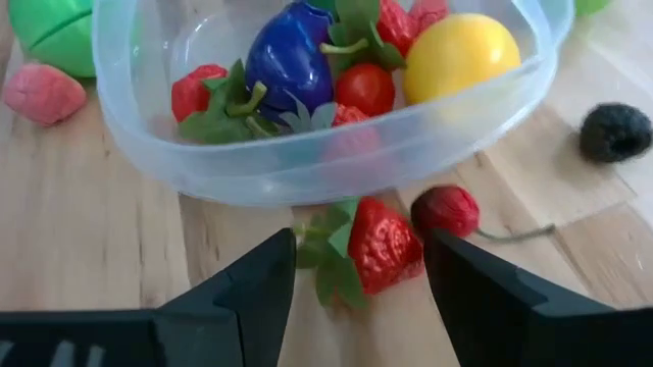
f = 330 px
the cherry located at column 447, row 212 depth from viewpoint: 114 millimetres.
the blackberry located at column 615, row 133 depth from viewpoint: 128 millimetres.
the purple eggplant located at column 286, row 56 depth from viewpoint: 124 millimetres.
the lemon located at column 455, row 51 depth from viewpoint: 114 millimetres.
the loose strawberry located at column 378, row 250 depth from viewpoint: 108 millimetres.
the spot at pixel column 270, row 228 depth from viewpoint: 133 millimetres.
